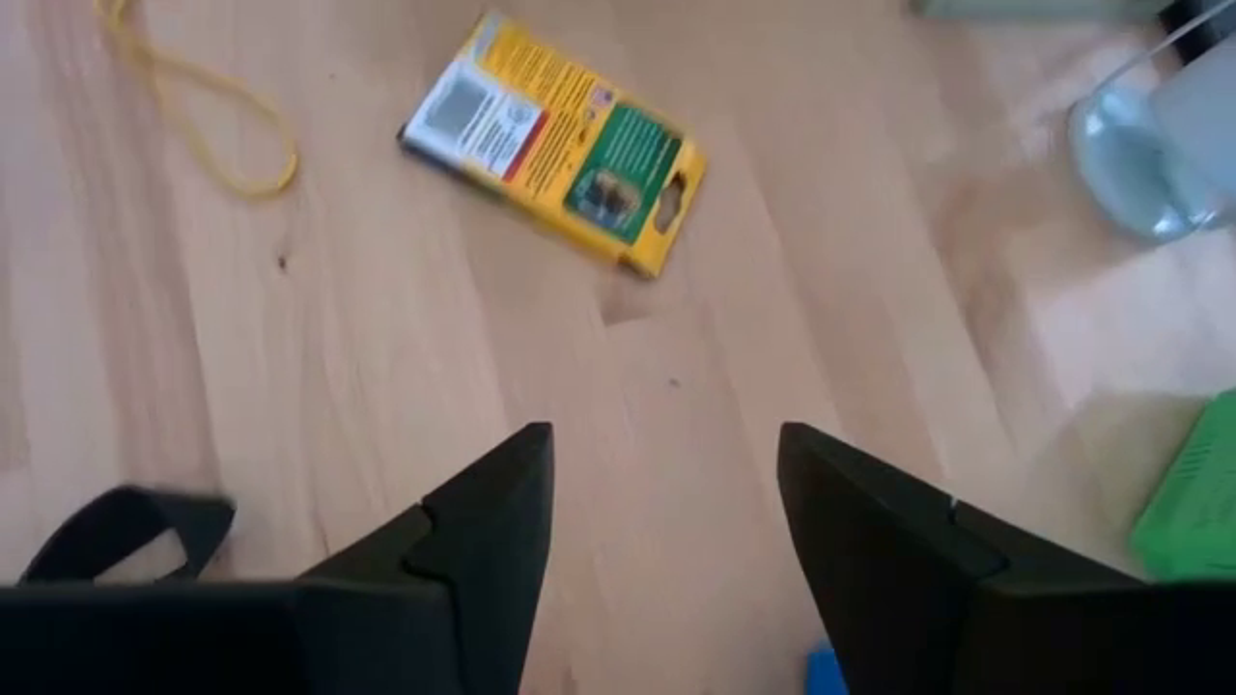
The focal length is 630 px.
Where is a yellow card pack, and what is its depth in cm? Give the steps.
Location: (526, 122)
Endpoints: (443, 75), (684, 209)
Span in pixels = √((684 − 443)² + (209 − 75)²) = 276 px
True span ≈ 11.2 cm
Distance from the camera = focal length × true span / span in pixels = 630 × 11.2 / 276 = 25.6 cm
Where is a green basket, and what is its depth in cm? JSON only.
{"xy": [1182, 541], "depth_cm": 28.4}
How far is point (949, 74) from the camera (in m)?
0.36
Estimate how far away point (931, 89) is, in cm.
35.2
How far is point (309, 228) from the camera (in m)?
0.23
